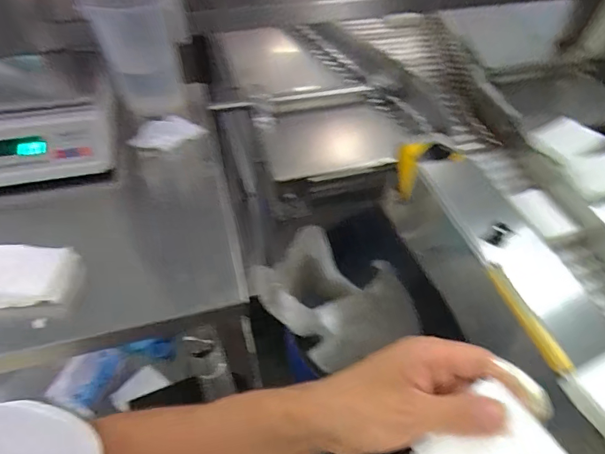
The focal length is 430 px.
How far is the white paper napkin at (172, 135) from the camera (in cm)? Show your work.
Edges: (129, 144), (205, 128)
Actual span ~ 12.1 cm
Apparent span = sqrt((205 - 129)**2 + (144 - 128)**2) = 78 px
Depth = focal length * actual span / apparent span = 430 * 12.1 / 78 = 66.7 cm
